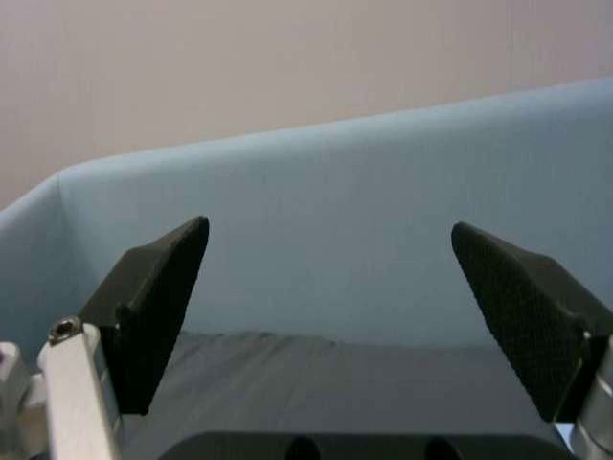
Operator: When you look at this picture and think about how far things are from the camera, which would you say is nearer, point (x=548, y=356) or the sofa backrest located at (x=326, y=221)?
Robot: point (x=548, y=356)
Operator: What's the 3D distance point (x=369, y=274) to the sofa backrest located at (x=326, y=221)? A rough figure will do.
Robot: 124 mm
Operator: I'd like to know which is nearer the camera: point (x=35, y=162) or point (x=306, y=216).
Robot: point (x=306, y=216)
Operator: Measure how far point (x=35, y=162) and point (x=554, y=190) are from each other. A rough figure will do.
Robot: 1421 mm
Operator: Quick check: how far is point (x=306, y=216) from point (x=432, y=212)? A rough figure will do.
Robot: 254 mm
